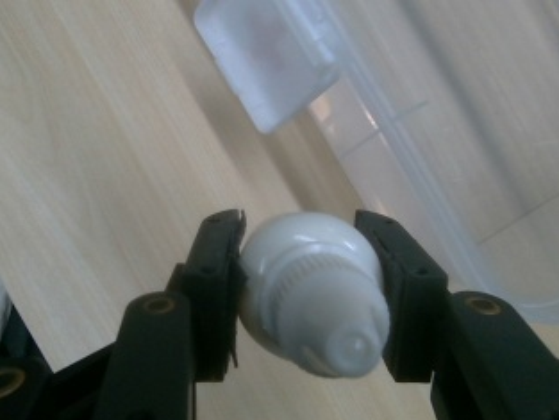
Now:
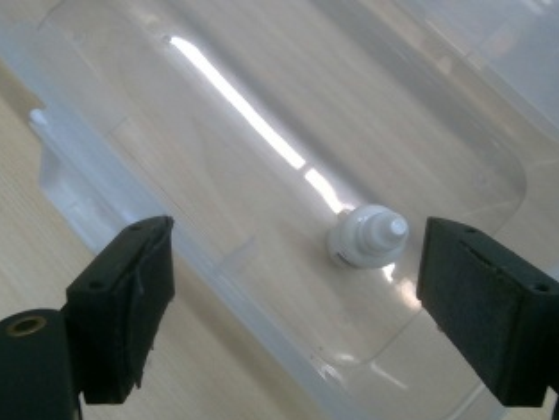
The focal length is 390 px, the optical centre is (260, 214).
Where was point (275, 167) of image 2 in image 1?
[394, 67]
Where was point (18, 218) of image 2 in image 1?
[131, 57]
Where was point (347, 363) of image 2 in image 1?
hidden
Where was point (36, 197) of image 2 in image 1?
[153, 40]
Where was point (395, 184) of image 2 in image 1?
[503, 112]
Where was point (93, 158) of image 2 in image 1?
out of view
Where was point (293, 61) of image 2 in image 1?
out of view
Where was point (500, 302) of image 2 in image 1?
on the gripper
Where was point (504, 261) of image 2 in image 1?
on the gripper
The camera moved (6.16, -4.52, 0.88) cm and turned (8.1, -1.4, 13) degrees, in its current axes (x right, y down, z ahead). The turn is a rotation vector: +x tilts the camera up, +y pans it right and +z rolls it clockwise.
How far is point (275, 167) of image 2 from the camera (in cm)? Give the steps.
Same point in image 1: (394, 67)
Lens distortion: small
Without the rotation = (394, 67) rotated by (-8.1, 1.4, -13) degrees = (369, 100)
Shift in x = 369 - 275 = 94 px
Pixels from centre = 369 - 260 = 109 px
Depth = (focal length · move right - pixels from centre · move ahead) / shift = (390 · 6.16 - 109 · 0.88) / 94 = (2402.4 - 95.92) / 94 = 2306.48 / 94 = 24.5 cm
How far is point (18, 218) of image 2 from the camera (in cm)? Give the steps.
Same point in image 1: (131, 57)
Lens distortion: small
Without the rotation = (131, 57) rotated by (-8.1, 1.4, -13) degrees = (122, 148)
Shift in x = 122 - 18 = 104 px
Pixels from centre = 122 - 260 = -138 px
Depth = (focal length · move right - pixels from centre · move ahead) / shift = (390 · 6.16 - (-138) · 0.88) / 104 = (2402.4 - (-121.44)) / 104 = 2523.84 / 104 = 24.3 cm
